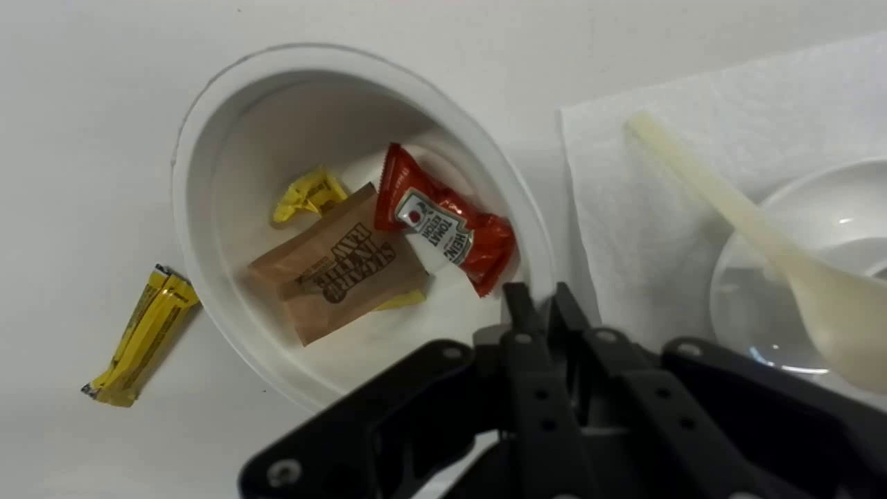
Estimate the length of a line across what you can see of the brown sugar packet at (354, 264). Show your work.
True size ≈ 6.6 cm
Endpoints: (282, 314), (400, 233)
Size in pixels = √((400 - 282)² + (314 - 233)²) = 143 px
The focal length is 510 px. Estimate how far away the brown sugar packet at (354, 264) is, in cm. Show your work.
Distance from the camera = focal length · true size / size in pixels = 510 · 6.6 / 143 = 23.5 cm
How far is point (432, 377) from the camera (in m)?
0.109
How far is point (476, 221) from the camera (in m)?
0.203
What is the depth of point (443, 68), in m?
0.233
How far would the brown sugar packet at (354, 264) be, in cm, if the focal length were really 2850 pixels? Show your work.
Distance from the camera = focal length · true size / size in pixels = 2850 · 6.6 / 143 = 131.5 cm
